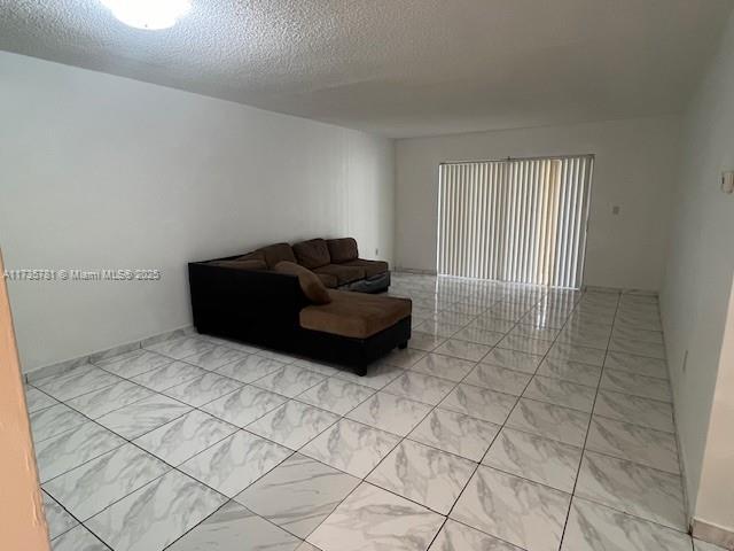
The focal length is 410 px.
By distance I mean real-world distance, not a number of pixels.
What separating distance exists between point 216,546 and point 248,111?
14.1ft

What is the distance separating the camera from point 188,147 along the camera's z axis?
410 cm

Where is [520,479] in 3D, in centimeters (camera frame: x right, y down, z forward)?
(77, 103, 207)

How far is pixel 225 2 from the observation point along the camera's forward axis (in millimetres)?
2209

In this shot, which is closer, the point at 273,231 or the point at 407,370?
the point at 407,370

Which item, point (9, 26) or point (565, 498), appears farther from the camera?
point (9, 26)

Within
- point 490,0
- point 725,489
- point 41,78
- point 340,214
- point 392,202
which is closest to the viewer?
point 725,489

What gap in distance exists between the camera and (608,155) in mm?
5703

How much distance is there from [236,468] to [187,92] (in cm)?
356

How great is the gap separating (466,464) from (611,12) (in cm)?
265

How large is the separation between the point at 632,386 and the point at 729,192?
177cm

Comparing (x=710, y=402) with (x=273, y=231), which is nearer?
(x=710, y=402)

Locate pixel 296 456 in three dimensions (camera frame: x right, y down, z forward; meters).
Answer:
(-0.39, 1.00, 2.26)

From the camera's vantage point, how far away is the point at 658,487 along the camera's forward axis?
202 centimetres

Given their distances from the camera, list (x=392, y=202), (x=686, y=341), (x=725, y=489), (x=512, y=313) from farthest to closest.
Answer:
(x=392, y=202) > (x=512, y=313) > (x=686, y=341) > (x=725, y=489)

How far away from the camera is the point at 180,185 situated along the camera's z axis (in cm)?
405

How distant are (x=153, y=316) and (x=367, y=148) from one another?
170 inches

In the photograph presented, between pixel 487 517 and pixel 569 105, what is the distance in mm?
4455

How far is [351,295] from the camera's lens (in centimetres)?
394

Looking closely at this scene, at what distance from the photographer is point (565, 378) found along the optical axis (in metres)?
3.19

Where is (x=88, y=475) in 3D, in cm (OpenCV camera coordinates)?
(-142, 103, 209)

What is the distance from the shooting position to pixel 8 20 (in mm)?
2393

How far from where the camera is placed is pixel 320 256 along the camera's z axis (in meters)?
5.59
